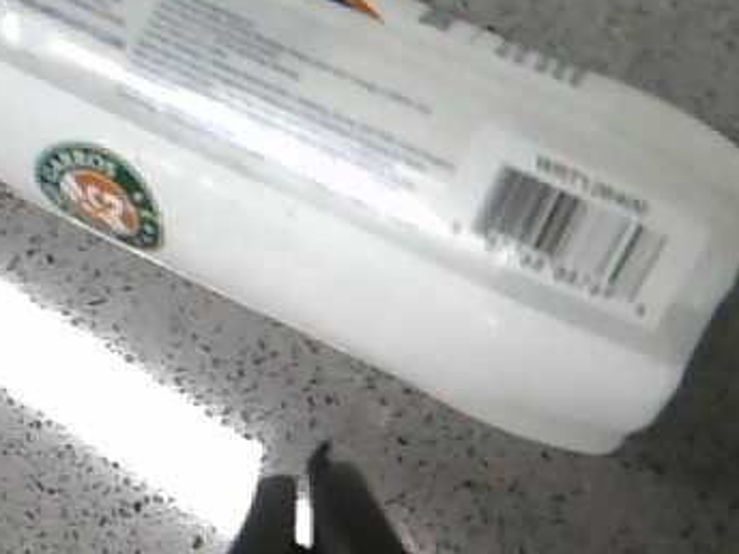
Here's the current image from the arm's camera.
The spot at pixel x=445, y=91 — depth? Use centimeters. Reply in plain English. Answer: From the viewpoint of this photo, the spot at pixel x=445, y=91 is 19.3 cm away.
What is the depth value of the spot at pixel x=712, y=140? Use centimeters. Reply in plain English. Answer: From the look of it, the spot at pixel x=712, y=140 is 20.2 cm from the camera.
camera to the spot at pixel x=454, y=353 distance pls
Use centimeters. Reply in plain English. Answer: From the lens, the spot at pixel x=454, y=353 is about 19.7 cm away.
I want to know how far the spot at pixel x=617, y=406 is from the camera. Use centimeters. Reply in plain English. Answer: The distance between the lens and the spot at pixel x=617, y=406 is 19.5 cm.
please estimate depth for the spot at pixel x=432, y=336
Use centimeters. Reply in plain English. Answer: From where the picture was taken, the spot at pixel x=432, y=336 is about 19.6 cm away.
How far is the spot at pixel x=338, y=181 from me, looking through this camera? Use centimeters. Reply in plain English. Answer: The distance between the camera and the spot at pixel x=338, y=181 comes out to 19.0 cm.
